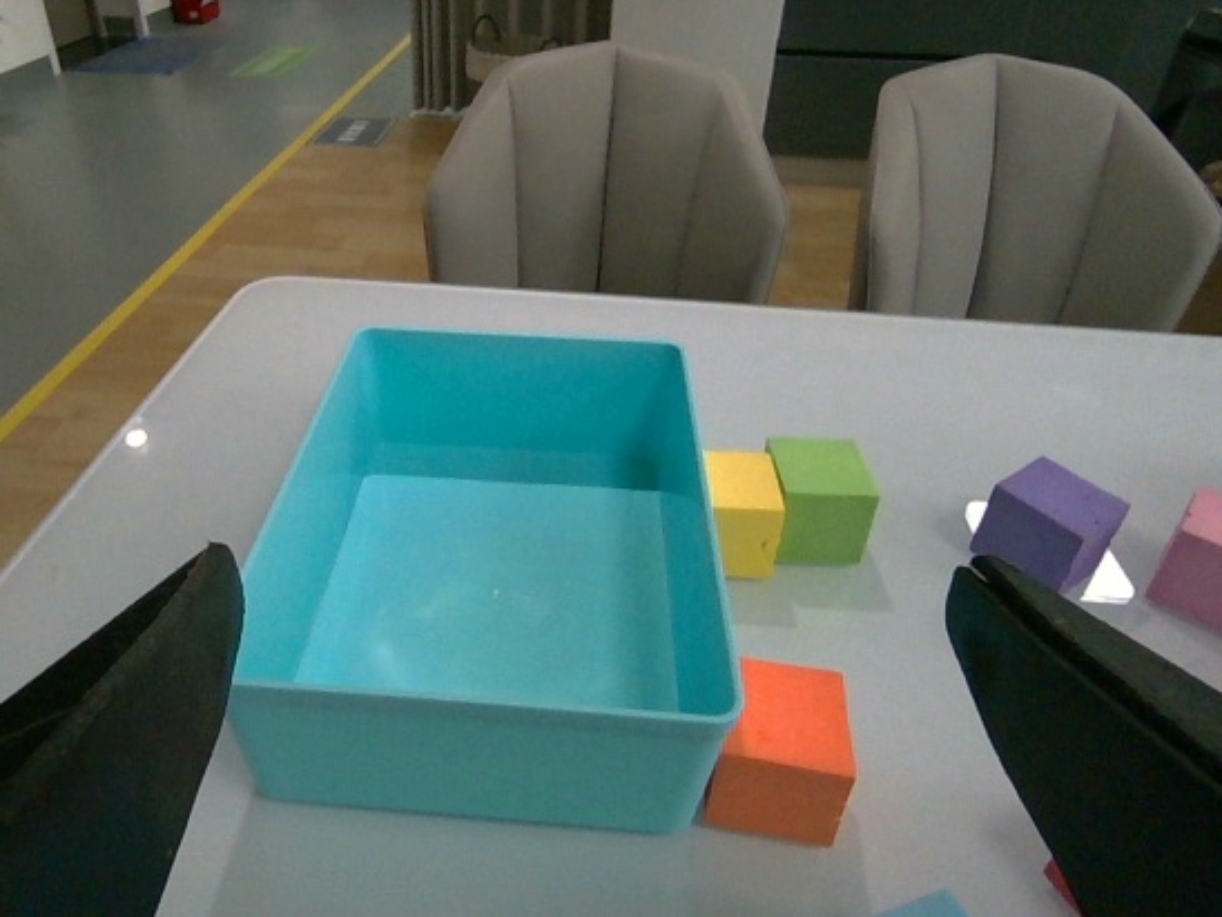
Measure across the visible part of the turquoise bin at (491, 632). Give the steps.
Physical size ≈ 23.8 cm
Edge pixels: (250, 552), (723, 593)
Size in the image = sqrt((723 - 250)^2 + (593 - 552)^2) = 475 px
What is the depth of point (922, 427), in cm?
74.6
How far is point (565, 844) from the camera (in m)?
0.43
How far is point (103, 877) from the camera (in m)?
0.07
